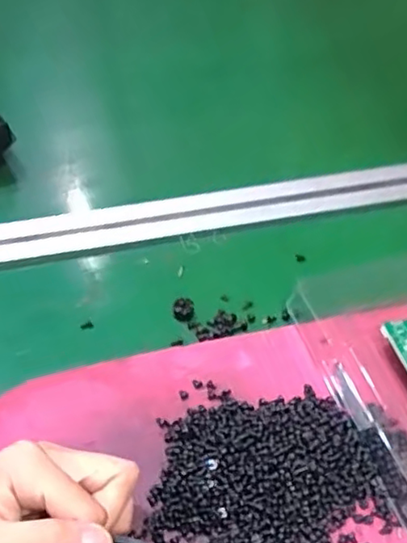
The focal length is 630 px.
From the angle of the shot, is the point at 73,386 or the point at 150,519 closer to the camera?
the point at 150,519

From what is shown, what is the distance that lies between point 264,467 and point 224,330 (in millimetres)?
112

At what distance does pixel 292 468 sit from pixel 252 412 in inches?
1.68

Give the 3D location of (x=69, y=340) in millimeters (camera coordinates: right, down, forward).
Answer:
(-91, 46, 422)

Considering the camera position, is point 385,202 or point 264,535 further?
point 385,202

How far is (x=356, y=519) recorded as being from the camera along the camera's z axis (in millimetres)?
341

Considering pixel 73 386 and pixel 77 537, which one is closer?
pixel 77 537

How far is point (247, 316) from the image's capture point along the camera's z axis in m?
0.446

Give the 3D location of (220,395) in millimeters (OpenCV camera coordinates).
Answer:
(11, 76, 386)

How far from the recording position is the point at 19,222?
0.496m

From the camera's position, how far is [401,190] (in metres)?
0.556

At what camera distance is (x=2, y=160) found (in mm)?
533

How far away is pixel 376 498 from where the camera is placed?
0.348 meters

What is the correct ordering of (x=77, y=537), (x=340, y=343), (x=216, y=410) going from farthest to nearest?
1. (x=340, y=343)
2. (x=216, y=410)
3. (x=77, y=537)

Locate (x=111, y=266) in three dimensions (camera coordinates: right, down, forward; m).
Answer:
(-0.068, -0.003, 0.471)

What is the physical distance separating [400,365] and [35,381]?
0.752 ft

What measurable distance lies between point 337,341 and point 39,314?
200mm

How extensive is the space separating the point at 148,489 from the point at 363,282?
0.666 feet

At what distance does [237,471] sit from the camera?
34.4cm

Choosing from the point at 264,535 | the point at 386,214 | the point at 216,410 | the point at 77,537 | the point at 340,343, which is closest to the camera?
the point at 77,537

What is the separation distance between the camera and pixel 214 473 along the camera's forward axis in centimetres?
34.1

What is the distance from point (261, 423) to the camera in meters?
0.365
